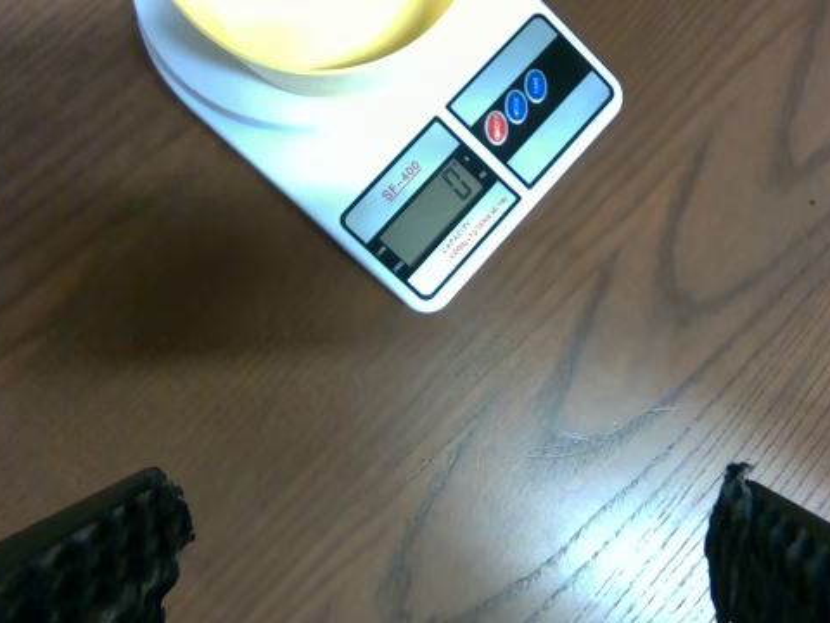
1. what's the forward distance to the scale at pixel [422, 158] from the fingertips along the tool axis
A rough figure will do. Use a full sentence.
The approach-axis offset between the TCP and the scale at pixel [422, 158] is 19 centimetres.
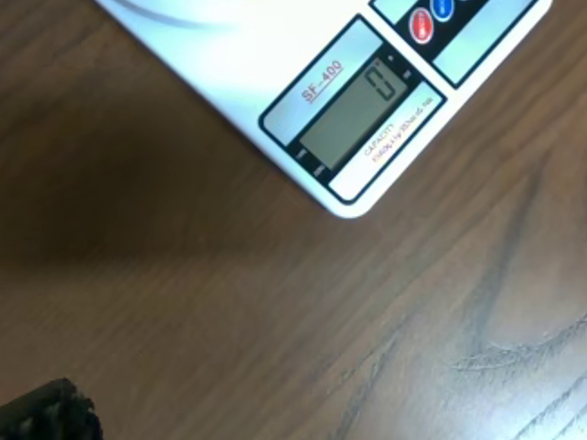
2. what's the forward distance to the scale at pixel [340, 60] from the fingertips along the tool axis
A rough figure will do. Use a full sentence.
The approach-axis offset between the TCP and the scale at pixel [340, 60] is 19 centimetres.
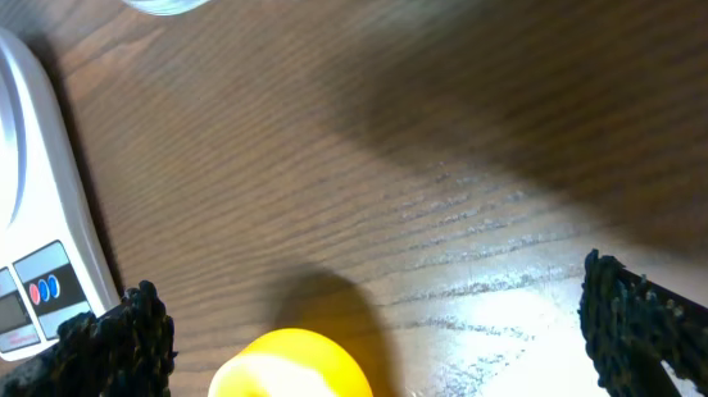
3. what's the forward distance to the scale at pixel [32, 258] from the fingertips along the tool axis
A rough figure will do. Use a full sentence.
The approach-axis offset between the TCP and the scale at pixel [32, 258] is 13 centimetres.
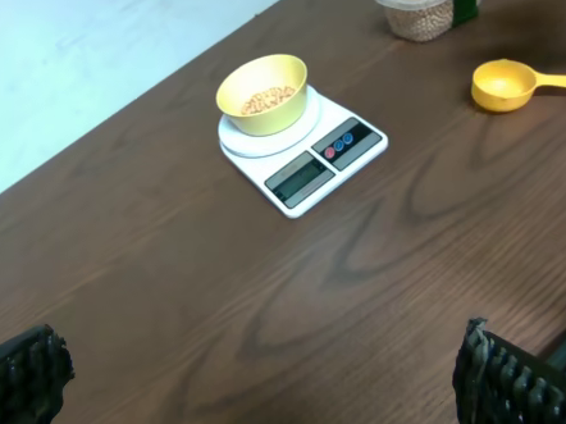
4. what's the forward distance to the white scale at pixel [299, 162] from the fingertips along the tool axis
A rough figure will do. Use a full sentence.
The approach-axis offset between the TCP and the white scale at pixel [299, 162] is 40 centimetres.
